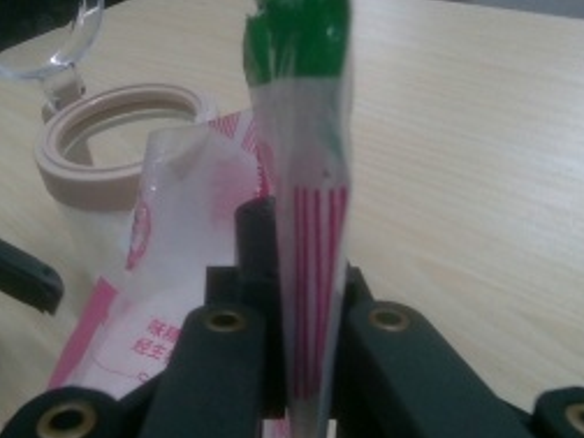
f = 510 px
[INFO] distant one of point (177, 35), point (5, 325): Point (177, 35)
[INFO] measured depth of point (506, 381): 21.5 cm
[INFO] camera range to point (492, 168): 31.8 cm
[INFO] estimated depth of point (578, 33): 44.2 cm
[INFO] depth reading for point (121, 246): 19.9 cm
